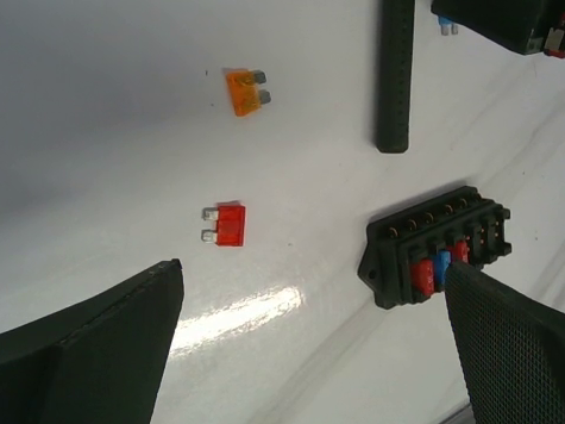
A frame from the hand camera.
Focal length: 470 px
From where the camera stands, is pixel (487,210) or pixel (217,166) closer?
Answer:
Of the two, pixel (487,210) and pixel (217,166), the one nearest the camera is pixel (217,166).
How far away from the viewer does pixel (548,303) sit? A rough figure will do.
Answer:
Along the camera's viewing axis, pixel (548,303) is 39 centimetres out.
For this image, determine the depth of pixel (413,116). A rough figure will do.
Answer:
In this image, the depth of pixel (413,116) is roughly 27 centimetres.
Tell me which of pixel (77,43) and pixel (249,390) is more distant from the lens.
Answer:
Of pixel (77,43) and pixel (249,390), the more distant from the viewpoint is pixel (249,390).
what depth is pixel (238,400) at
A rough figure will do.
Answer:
Pixel (238,400) is at a depth of 23 centimetres.
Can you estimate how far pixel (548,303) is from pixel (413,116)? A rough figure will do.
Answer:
Pixel (413,116) and pixel (548,303) are 24 centimetres apart.
